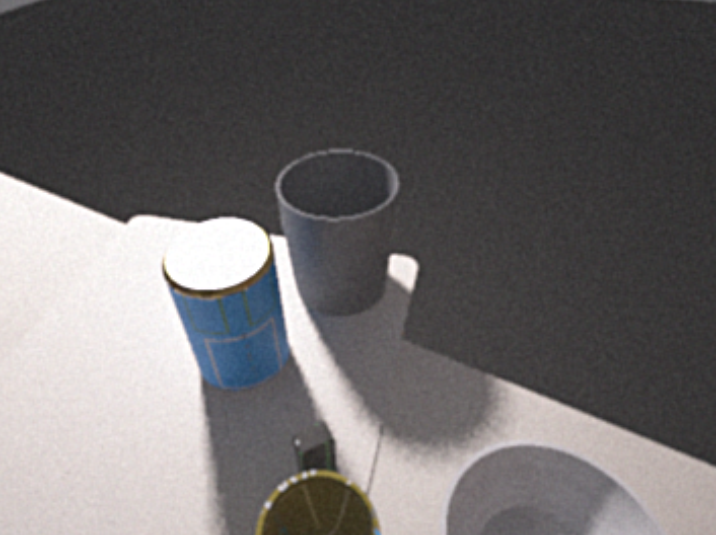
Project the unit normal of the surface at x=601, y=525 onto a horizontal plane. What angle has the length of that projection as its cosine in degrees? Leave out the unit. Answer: 38
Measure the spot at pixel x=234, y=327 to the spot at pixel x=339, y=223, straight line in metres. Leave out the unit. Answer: 0.100
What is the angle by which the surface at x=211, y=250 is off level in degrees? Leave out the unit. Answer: 0
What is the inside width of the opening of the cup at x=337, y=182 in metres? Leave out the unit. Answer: 0.090
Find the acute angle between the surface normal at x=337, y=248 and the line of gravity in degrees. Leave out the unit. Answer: 89
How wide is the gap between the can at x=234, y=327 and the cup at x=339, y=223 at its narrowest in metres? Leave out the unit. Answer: 0.027
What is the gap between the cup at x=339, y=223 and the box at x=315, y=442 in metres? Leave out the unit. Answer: 0.120
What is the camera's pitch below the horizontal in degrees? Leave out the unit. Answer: 44
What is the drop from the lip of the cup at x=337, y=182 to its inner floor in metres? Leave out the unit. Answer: 0.104
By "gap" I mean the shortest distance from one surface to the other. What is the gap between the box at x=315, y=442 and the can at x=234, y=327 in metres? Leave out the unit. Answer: 0.071
